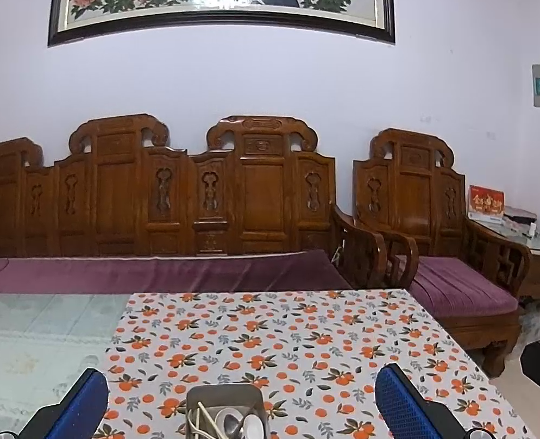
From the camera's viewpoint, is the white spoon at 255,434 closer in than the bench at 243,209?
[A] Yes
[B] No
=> [A]
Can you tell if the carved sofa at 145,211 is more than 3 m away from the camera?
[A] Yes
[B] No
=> [B]
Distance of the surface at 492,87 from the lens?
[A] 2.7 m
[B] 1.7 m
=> [B]
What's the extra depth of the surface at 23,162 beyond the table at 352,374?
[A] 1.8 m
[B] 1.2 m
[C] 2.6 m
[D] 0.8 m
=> [D]
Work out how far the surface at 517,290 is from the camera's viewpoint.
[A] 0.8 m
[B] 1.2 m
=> [B]
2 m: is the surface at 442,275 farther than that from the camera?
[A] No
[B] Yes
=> [A]
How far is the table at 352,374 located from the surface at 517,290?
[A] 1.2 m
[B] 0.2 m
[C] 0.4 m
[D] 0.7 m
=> [A]
